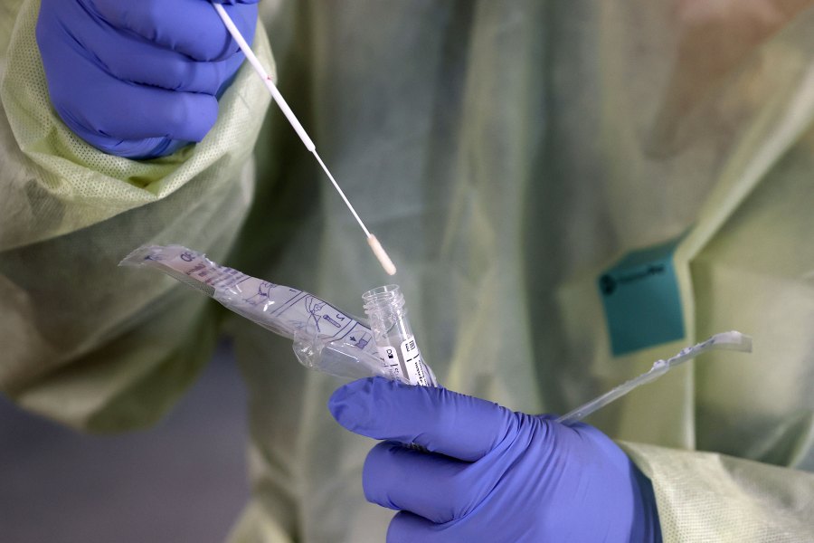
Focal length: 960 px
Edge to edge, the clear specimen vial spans 14 mm.
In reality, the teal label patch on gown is 36 mm wide.
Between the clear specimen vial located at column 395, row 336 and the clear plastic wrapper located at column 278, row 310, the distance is 44 mm.
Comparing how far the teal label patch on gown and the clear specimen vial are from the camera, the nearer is the clear specimen vial.
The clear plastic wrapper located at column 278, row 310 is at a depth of 350 mm.
